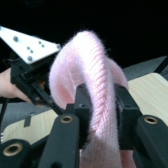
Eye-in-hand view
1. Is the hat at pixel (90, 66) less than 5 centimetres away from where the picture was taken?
No
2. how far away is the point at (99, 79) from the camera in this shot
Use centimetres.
I'd estimate 8 centimetres.
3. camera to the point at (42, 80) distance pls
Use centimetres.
Its depth is about 28 centimetres.
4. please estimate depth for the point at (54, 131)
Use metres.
The depth is 0.06 metres.
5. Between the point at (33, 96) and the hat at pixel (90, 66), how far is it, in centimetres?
approx 19 centimetres
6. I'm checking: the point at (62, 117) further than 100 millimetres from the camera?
No
